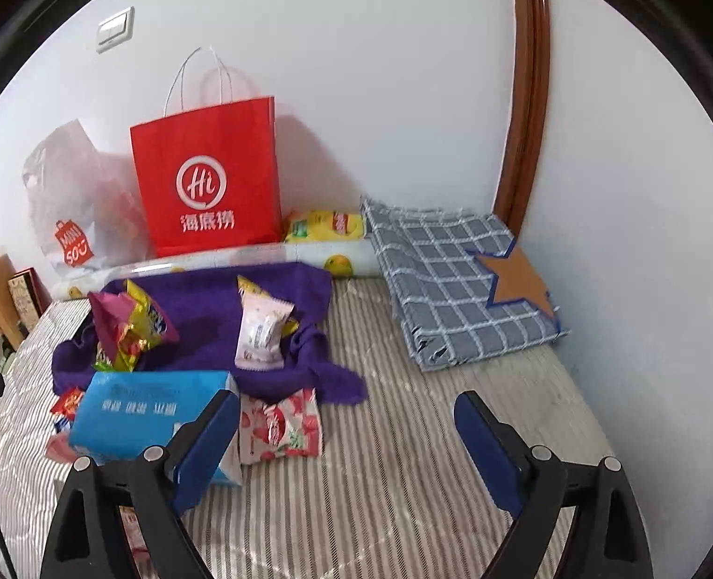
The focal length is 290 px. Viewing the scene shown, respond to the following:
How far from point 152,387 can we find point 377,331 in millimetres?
257

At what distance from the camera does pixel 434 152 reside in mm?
499

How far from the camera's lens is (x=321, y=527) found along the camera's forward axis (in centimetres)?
15.6

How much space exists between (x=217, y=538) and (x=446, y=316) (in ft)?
1.06

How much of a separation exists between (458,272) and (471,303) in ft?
0.21

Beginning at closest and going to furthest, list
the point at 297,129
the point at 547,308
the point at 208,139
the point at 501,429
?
the point at 501,429 → the point at 208,139 → the point at 547,308 → the point at 297,129

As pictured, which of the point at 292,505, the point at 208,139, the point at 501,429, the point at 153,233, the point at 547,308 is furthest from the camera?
the point at 153,233

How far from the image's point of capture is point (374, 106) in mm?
434

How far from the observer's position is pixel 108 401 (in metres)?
0.16

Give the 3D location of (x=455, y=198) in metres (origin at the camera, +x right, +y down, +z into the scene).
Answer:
(0.209, -0.195, 0.559)

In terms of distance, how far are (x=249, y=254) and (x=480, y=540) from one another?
43.6 centimetres

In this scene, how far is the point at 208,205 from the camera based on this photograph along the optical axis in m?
0.38

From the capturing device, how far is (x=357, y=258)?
424 millimetres

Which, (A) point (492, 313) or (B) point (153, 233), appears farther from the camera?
(B) point (153, 233)

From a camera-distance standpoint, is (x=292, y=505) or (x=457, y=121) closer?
(x=292, y=505)

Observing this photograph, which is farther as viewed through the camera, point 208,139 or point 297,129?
point 297,129

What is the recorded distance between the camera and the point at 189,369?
10.48 inches

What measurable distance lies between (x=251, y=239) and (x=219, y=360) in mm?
214

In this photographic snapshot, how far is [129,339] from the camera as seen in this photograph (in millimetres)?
223

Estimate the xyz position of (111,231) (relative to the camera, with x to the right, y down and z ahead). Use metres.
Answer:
(-0.411, -0.111, 0.346)

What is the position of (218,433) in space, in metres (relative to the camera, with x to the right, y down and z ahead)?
(-0.046, 0.047, 0.079)

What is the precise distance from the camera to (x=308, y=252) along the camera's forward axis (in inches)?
16.22

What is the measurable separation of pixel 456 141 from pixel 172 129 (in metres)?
0.49
